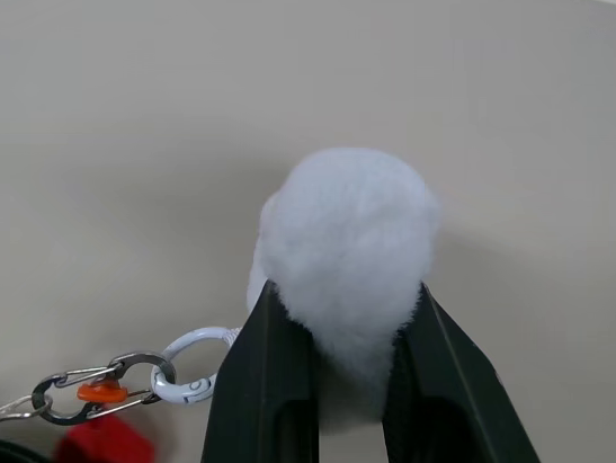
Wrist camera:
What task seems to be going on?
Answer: The gripper seems to be picking up or holding a fluffy white item with clips attached to it.
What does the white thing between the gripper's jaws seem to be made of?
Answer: It seems to be made of soft, plush fabric or faux fur.
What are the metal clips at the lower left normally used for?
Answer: They are normally used to attach things together, such as keys or charms.
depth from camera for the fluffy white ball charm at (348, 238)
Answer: The depth is 6.5 centimeters.
